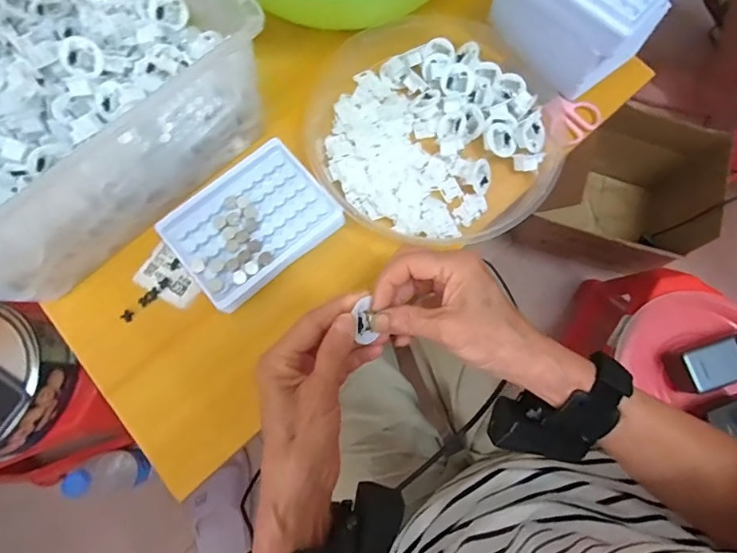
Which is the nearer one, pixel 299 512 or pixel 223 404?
pixel 299 512

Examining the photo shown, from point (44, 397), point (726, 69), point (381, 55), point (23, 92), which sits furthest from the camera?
point (726, 69)

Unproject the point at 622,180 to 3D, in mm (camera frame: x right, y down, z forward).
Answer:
(540, -203, 952)

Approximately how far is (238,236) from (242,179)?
5.5 cm

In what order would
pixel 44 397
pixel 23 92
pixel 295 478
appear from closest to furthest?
pixel 295 478 < pixel 23 92 < pixel 44 397

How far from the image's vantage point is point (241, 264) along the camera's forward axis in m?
0.40

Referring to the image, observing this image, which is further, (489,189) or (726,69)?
(726,69)

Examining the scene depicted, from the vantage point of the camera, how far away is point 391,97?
0.46m

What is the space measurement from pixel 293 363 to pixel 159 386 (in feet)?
0.53

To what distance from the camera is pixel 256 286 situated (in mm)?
407

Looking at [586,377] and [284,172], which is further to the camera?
[284,172]

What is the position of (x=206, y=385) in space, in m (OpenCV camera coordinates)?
(-0.135, 0.091, 0.423)

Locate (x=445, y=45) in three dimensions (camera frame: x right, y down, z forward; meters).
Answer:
(0.078, -0.230, 0.453)

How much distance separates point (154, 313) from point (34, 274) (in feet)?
0.29

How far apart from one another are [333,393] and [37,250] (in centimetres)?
25.6

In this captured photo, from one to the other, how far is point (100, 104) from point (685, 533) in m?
0.55

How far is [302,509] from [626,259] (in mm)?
838

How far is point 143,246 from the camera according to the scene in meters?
0.45

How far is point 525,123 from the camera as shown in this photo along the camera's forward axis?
426mm

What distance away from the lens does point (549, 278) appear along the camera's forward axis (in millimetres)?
934

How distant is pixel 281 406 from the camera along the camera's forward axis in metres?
0.30

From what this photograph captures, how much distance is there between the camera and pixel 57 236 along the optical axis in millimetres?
377

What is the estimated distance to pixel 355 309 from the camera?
0.33 m
